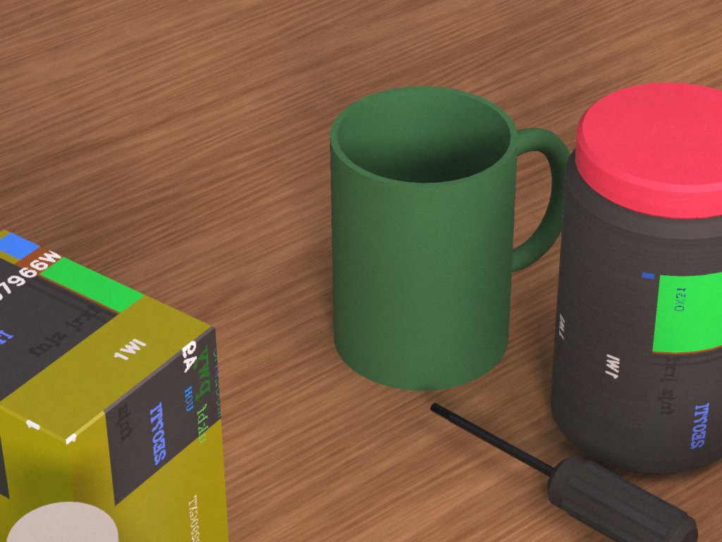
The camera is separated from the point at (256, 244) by 36.8 inches.
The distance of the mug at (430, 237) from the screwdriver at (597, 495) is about 4.8 inches.
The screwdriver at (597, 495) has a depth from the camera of 30.1 inches.
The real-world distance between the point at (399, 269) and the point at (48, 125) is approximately 11.1 inches.
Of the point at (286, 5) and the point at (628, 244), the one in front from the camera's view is the point at (628, 244).
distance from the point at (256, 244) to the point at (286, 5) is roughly 9.1 inches
